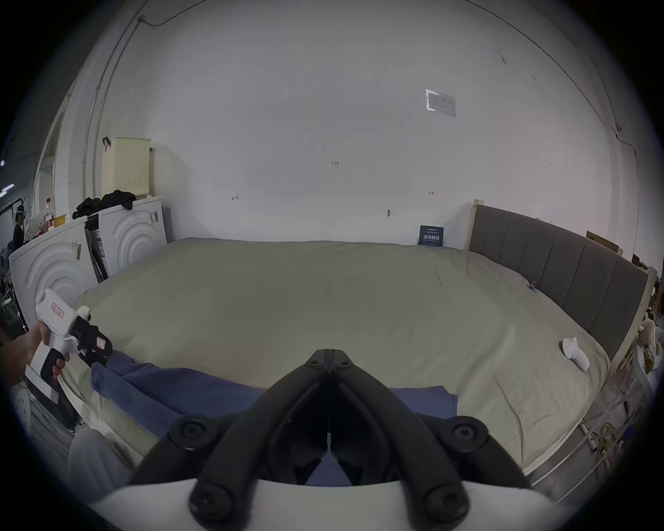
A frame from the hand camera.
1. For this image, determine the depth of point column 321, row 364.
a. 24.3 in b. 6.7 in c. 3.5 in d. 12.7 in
c
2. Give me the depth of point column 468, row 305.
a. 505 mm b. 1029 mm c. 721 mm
a
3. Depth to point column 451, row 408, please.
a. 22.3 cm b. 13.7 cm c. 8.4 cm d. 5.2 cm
a
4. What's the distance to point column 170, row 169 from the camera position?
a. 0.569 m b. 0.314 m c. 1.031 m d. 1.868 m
c
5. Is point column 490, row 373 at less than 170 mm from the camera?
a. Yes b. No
b
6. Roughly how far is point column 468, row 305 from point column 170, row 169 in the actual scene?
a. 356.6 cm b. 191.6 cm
b
